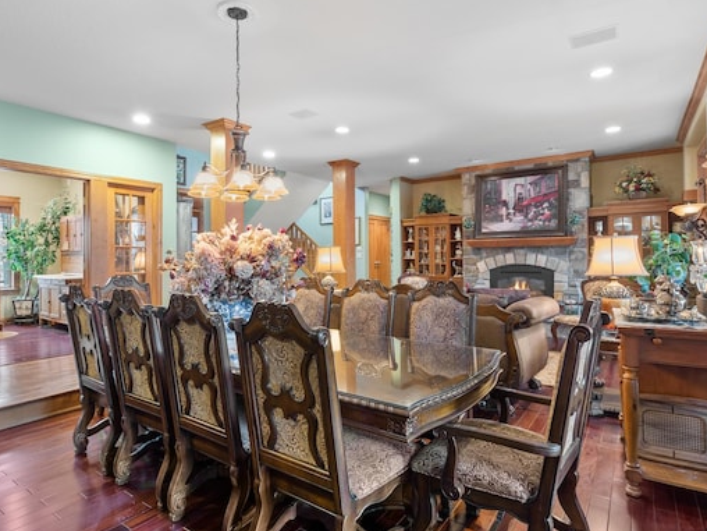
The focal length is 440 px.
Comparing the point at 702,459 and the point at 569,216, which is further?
the point at 569,216

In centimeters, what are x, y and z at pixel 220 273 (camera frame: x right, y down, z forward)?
(-75, 5, 244)

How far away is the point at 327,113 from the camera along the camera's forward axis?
465 cm

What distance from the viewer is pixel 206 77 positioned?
3696 mm

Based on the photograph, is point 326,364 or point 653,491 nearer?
point 326,364

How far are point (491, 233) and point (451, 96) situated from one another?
12.9 feet

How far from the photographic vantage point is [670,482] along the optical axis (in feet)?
7.24

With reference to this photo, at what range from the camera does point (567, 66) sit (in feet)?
11.9

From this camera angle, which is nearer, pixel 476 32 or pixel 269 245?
pixel 269 245

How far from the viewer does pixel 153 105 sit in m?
4.31

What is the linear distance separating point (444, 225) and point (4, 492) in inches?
292

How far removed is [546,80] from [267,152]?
12.3 ft

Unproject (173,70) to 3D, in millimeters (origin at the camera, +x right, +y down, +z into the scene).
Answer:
(-1475, -1590, 3548)

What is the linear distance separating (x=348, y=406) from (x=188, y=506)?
1.19 metres

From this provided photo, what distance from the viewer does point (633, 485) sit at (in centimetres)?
230

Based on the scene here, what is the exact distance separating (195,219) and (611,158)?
7.71 metres

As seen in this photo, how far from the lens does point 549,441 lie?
148 centimetres

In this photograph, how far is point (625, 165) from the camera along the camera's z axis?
280 inches

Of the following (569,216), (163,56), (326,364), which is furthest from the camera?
(569,216)

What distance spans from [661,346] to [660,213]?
5.24 meters

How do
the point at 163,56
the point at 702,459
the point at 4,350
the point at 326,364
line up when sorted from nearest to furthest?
the point at 326,364 → the point at 702,459 → the point at 163,56 → the point at 4,350

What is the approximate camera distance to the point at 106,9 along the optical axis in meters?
2.67

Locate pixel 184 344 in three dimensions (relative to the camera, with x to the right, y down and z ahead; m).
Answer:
(-0.78, 0.36, 1.99)
